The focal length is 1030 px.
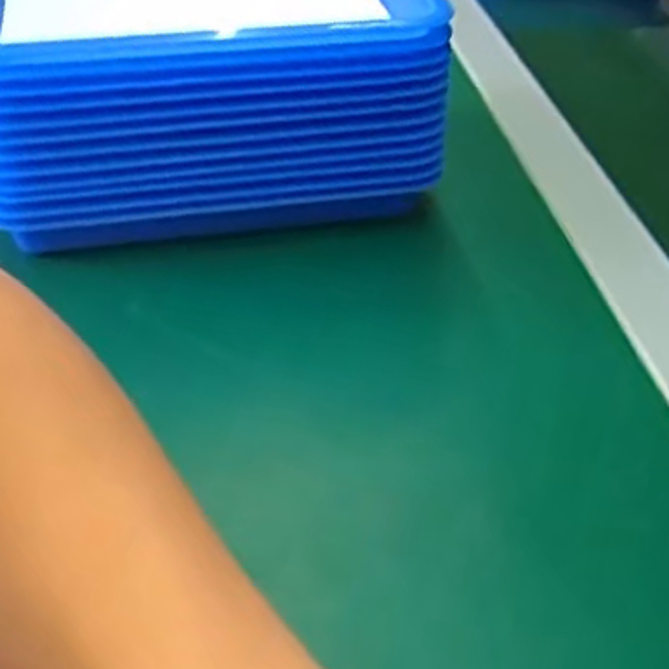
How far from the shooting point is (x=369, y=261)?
48.4cm

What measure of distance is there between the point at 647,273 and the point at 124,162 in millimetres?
251

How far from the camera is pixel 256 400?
0.41m

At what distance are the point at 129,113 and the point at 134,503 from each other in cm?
23.8

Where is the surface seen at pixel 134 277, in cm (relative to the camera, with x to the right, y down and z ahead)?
(-9.2, -2.7, 48.0)

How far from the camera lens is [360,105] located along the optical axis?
454mm

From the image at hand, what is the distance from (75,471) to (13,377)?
0.04 meters

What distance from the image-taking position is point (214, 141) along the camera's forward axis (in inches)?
18.08

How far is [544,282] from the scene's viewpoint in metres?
0.47

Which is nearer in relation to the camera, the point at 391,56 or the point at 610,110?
the point at 391,56

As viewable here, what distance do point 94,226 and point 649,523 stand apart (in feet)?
0.91

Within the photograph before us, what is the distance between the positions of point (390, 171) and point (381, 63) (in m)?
0.06

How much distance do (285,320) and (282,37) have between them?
0.397 feet

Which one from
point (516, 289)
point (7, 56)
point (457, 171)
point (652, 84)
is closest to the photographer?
point (7, 56)

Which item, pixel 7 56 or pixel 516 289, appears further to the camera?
pixel 516 289

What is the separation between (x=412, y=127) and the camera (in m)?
0.47

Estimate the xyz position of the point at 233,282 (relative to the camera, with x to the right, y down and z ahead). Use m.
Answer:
(-0.046, -0.024, 0.476)

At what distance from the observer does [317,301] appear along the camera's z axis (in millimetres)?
458

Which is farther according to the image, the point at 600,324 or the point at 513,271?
the point at 513,271

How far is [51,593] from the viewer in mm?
227

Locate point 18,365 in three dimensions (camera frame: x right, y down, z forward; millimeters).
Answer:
(-84, 8, 279)

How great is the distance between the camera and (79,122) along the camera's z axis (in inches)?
17.29

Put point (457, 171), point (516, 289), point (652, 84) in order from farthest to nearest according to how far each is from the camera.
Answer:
1. point (652, 84)
2. point (457, 171)
3. point (516, 289)
